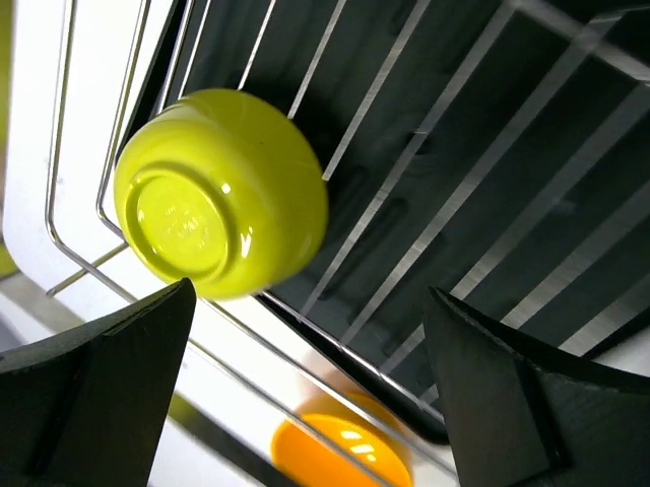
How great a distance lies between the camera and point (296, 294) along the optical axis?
268 mm

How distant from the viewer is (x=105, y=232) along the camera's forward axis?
0.359m

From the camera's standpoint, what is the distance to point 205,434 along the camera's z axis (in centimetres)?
18.4

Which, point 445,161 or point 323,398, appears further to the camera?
point 323,398

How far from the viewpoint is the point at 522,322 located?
226 mm

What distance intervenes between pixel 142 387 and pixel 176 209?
8.9cm

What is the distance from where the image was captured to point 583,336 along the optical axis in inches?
8.47

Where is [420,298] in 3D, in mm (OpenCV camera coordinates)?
(60, 32, 243)

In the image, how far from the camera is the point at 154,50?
0.229 meters

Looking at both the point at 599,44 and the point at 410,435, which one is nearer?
the point at 599,44

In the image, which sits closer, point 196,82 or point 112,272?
point 196,82

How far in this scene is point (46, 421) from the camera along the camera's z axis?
70 mm

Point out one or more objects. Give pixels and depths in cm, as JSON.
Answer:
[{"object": "lime green bowl", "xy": [218, 194], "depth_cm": 16.7}]

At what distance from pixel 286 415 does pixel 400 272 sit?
0.105 meters

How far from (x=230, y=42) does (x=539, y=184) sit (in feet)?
0.594

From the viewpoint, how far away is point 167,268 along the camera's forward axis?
19.2 cm

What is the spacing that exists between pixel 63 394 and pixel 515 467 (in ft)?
0.293

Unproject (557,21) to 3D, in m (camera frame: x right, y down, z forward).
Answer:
(0.099, -0.095, 0.167)
